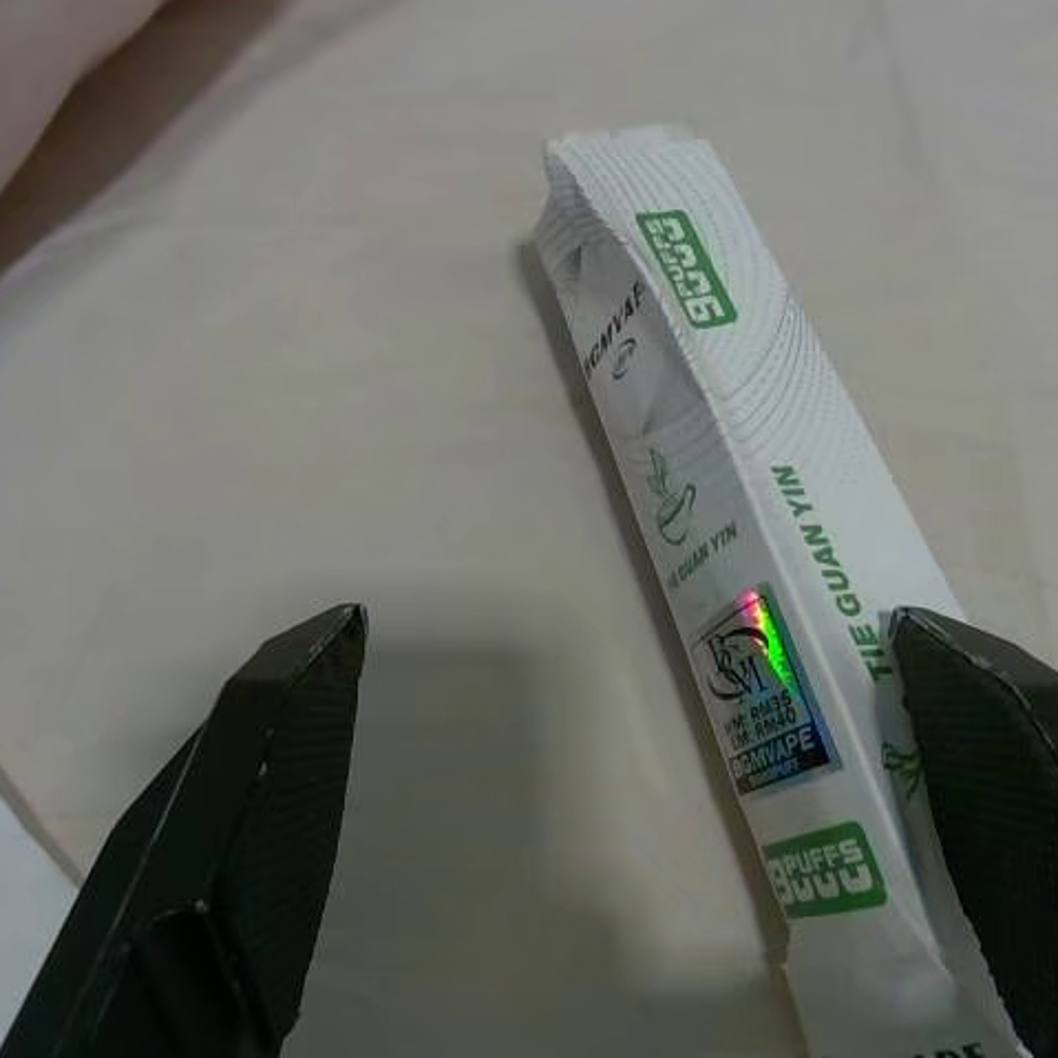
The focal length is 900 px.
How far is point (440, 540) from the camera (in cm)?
14.6
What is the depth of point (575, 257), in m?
0.14
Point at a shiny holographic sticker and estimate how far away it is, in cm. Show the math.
Location: (774, 738)
Edge pixels: (725, 611), (790, 780)
Size in pixels = sqrt((790 - 725)^2 + (780 - 611)^2) = 181 px
Real size ≈ 2.2 cm
Depth = focal length * real size / size in pixels = 900 * 2.2 / 181 = 10.9 cm
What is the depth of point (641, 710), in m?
0.13
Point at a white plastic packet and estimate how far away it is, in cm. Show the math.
Location: (785, 544)
Edge pixels: (681, 633), (925, 550)
Size in pixels = sqrt((925 - 681)^2 + (633 - 550)^2) = 258 px
Real size ≈ 3.4 cm
Depth = focal length * real size / size in pixels = 900 * 3.4 / 258 = 11.9 cm
